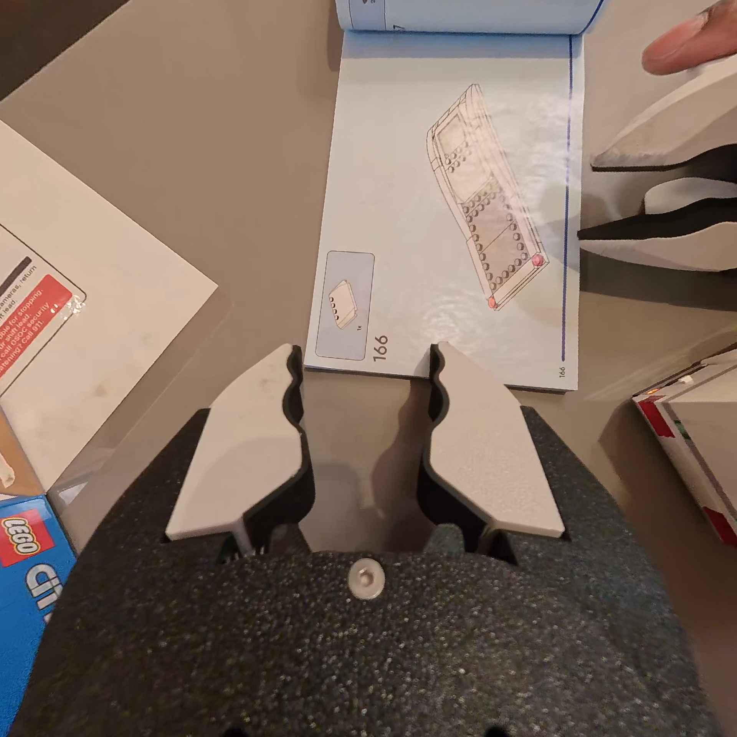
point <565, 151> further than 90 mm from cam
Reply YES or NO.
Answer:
YES
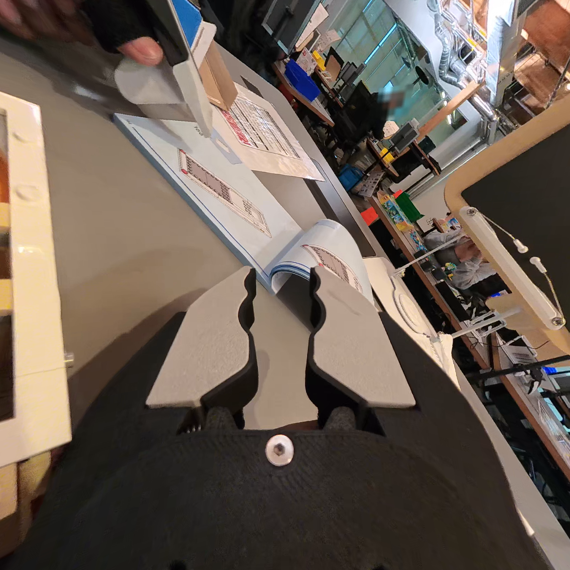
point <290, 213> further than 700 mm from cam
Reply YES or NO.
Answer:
NO
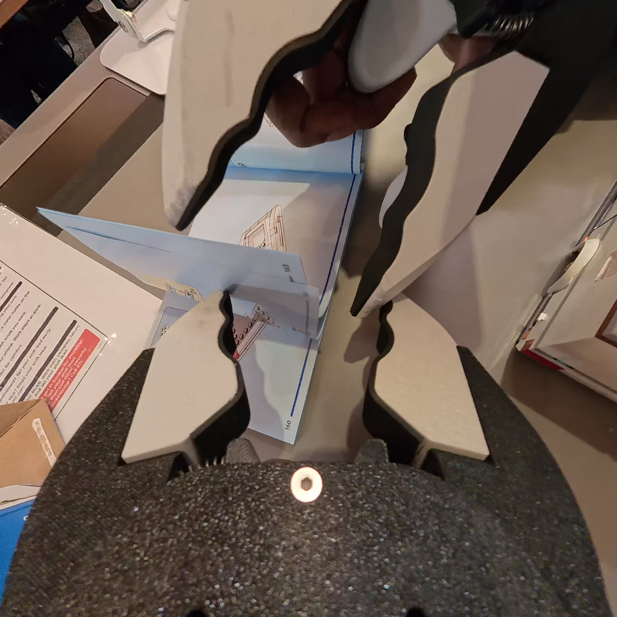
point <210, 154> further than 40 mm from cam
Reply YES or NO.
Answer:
YES
